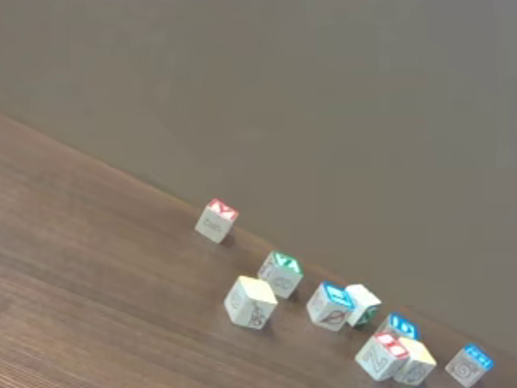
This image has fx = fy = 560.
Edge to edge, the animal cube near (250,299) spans 3.7 centimetres.
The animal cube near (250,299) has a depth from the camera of 45.5 centimetres.
